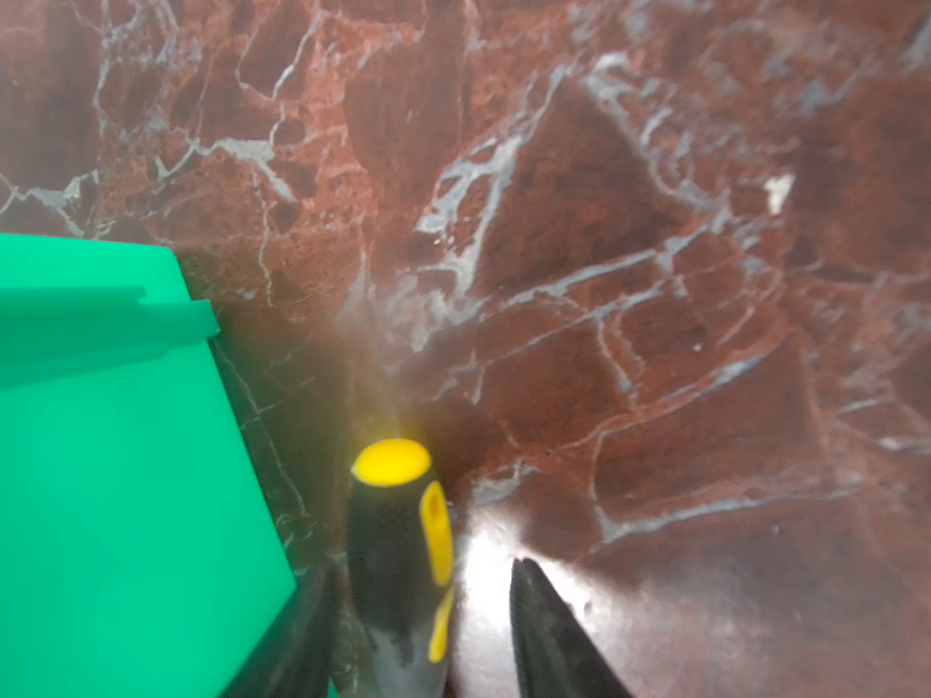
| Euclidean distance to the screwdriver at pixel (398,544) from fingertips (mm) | 10 |
